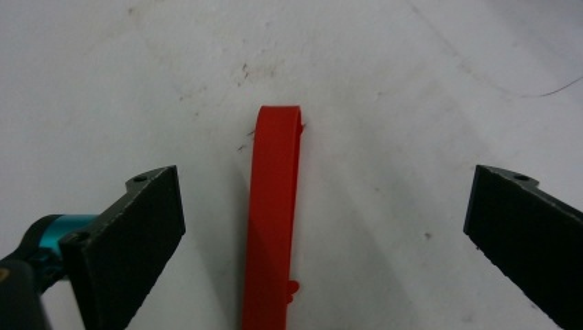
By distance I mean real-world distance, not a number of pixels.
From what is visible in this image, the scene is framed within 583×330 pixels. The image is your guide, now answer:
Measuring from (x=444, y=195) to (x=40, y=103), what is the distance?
189mm

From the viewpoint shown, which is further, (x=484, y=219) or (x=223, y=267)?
(x=223, y=267)

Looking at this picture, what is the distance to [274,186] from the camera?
0.116 meters

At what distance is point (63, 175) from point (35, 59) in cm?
6.6

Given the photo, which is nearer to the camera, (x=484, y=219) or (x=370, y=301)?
(x=484, y=219)

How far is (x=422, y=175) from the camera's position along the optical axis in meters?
0.125

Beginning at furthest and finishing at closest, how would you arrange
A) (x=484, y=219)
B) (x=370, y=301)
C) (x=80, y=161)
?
(x=80, y=161), (x=370, y=301), (x=484, y=219)

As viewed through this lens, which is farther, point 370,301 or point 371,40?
point 371,40

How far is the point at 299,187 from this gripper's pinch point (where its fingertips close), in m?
0.014

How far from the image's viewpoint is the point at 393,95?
134mm

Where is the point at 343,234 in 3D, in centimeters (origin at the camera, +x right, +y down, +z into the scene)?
(2.1, 2.8, 11.9)

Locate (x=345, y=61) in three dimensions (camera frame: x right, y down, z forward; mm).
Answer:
(25, -48, 139)

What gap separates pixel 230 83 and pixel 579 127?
0.153 m

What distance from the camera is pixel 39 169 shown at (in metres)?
0.134

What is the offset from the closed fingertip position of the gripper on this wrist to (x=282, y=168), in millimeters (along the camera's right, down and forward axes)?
(-12, -5, 5)

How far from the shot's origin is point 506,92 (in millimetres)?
132

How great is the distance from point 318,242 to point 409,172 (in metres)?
0.048

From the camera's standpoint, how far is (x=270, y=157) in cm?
11.8

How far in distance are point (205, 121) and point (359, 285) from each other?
9.4 cm

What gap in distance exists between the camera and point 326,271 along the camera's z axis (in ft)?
0.382

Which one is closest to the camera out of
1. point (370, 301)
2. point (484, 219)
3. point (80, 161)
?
point (484, 219)

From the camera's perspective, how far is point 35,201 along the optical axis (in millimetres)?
130

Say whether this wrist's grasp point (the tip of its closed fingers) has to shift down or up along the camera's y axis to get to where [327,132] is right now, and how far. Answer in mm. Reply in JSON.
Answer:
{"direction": "up", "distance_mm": 21}

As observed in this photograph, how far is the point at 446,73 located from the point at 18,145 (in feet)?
0.656

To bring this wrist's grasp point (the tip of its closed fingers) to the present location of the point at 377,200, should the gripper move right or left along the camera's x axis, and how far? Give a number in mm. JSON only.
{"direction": "right", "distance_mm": 27}

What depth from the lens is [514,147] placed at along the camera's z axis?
12.6cm

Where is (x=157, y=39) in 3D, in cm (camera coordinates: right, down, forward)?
(-6.6, -6.2, 14.7)
